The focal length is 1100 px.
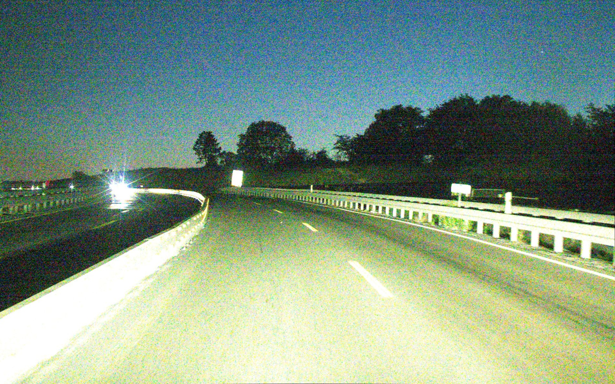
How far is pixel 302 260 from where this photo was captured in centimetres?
1971

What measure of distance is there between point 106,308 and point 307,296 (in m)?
3.23

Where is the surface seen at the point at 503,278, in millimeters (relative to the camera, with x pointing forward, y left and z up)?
(16561, -2989, -1362)

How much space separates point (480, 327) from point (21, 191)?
3201cm

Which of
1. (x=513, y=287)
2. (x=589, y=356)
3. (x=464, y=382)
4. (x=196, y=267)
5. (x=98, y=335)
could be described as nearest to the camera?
(x=464, y=382)

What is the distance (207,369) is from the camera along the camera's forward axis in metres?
8.56

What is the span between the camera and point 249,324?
37.2 ft

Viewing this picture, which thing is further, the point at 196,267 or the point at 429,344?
the point at 196,267

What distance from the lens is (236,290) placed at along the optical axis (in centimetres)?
1454

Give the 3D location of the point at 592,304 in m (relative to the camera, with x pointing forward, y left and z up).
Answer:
(13.39, -3.50, -1.41)

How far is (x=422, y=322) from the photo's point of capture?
37.8 feet

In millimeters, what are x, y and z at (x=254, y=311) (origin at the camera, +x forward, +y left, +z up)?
(12362, 579, -1377)

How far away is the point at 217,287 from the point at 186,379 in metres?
6.75

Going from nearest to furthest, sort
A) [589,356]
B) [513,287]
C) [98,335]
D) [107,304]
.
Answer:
[589,356]
[98,335]
[107,304]
[513,287]

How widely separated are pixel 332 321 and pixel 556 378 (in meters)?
3.51

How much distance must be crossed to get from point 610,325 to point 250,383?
4888 millimetres

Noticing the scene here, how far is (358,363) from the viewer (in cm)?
903

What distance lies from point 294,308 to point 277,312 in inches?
23.6

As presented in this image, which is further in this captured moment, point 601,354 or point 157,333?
point 157,333

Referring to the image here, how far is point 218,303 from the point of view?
1303cm

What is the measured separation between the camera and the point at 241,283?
50.9ft

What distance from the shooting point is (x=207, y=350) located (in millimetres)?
9530

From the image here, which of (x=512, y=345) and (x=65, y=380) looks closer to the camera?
(x=65, y=380)
